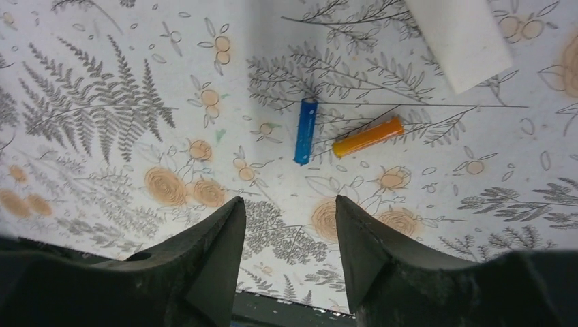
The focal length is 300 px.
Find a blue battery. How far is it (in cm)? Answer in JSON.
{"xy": [307, 114], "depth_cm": 17.7}
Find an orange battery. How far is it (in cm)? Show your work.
Position in the image: (390, 129)
Opposite edges: (334, 152), (401, 124)
Size in pixels = √((401 − 334)² + (152 − 124)²) = 73 px
Real size ≈ 4.2 cm
Distance = focal length × real size / size in pixels = 300 × 4.2 / 73 = 17.3 cm
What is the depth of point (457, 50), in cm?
14.7
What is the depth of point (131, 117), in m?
0.223
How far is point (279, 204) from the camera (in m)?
0.229
